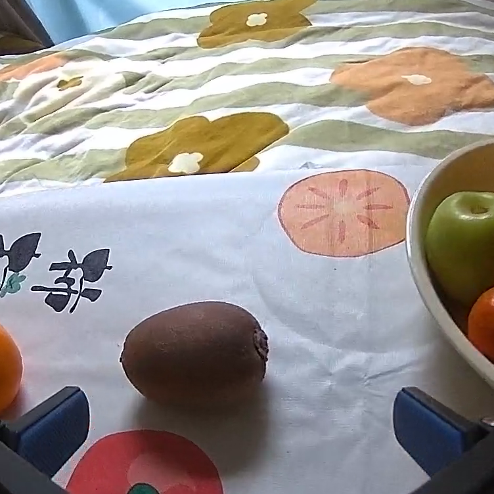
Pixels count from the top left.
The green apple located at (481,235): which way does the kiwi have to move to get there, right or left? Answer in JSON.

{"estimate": "right"}

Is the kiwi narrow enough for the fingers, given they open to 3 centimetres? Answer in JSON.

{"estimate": false}

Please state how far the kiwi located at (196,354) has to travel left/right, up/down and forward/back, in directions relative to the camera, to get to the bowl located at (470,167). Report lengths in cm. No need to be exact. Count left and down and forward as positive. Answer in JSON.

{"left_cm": -15, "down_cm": -10, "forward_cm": 5}

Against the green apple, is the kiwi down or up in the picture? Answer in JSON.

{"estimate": "down"}

